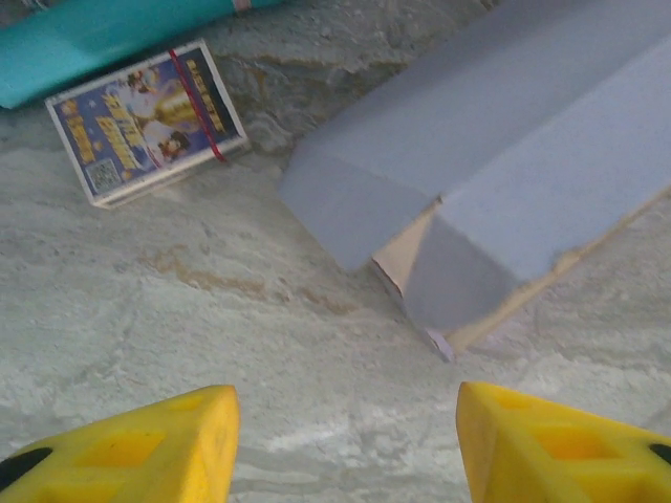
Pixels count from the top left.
does the gripper need to shift left to line up with the box at pixel (x=136, y=128)
Yep.
Estimate how far the teal tube sits to the left or right of the gripper tips. Don't use digits.
Fourteen centimetres left.
How far ahead, along the approach direction, is the box at pixel (x=136, y=128) from the gripper fingers? Don't use digits.
Fifteen centimetres.
